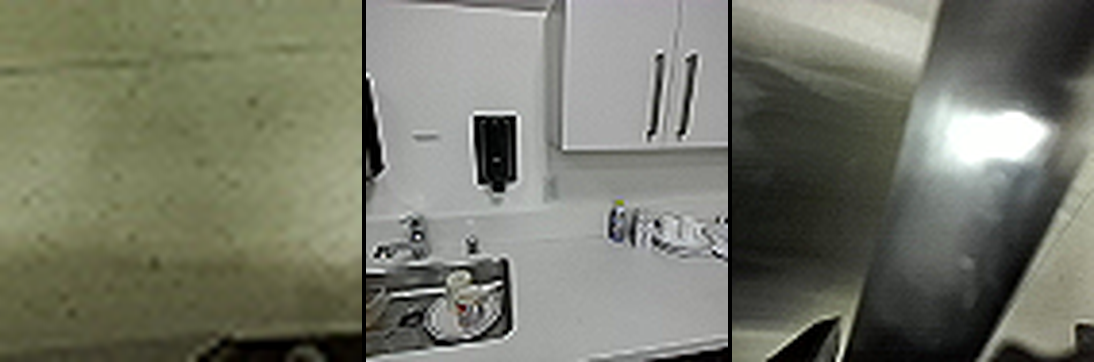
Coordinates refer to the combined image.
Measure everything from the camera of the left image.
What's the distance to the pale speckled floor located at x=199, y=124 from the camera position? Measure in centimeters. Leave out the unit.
64.2

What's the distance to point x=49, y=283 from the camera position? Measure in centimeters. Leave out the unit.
56.8

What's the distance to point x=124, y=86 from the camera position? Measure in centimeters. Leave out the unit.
63.1

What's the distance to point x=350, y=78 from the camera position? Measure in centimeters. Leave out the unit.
70.4

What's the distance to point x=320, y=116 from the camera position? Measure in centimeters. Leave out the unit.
68.1

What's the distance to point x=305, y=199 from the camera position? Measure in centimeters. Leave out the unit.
65.0

